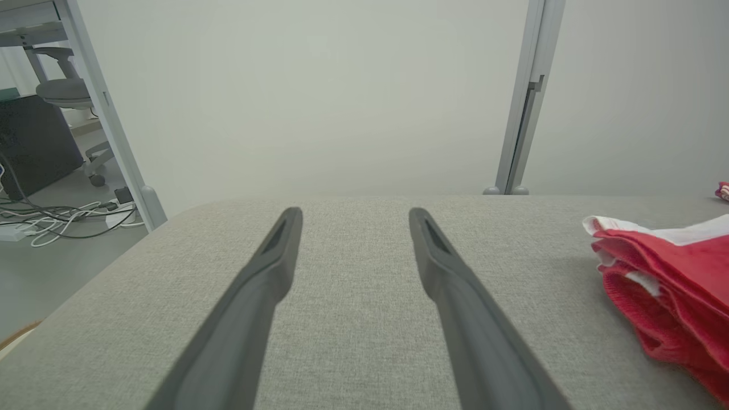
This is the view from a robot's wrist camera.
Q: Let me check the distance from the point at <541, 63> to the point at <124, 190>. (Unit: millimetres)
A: The vector from the point at <541, 63> to the point at <124, 190> has a length of 1618 millimetres.
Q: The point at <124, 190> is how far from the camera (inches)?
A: The point at <124, 190> appears at a camera distance of 48.7 inches.
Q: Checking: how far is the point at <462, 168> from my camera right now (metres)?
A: The camera is separated from the point at <462, 168> by 0.698 metres.
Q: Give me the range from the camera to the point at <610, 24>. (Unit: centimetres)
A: Seen from the camera, the point at <610, 24> lies at a depth of 52.7 centimetres.
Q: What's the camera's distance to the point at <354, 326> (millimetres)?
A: In this image, the depth of the point at <354, 326> is roughly 222 millimetres.
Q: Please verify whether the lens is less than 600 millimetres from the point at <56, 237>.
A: No.
